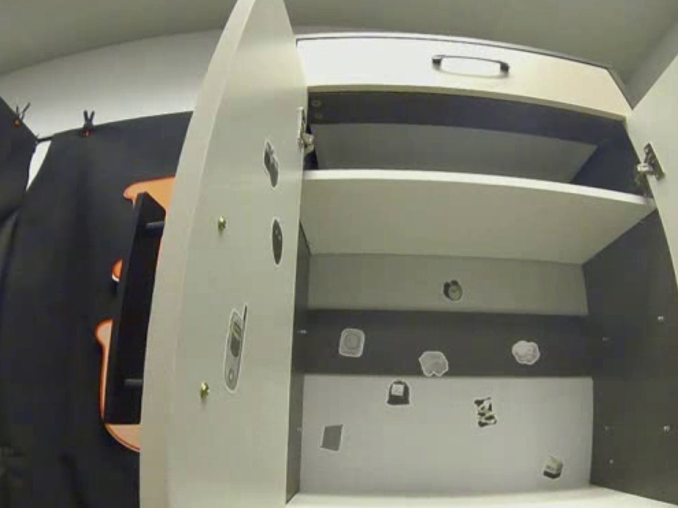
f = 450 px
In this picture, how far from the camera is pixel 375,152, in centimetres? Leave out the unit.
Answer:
76.0
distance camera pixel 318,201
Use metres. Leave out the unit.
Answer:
0.603
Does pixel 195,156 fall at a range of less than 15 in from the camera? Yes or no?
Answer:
Yes
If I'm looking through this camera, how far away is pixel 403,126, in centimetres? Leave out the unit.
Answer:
68.4
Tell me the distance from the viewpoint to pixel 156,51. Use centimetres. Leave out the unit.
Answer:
194.0
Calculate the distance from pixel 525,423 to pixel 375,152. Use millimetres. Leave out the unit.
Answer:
584
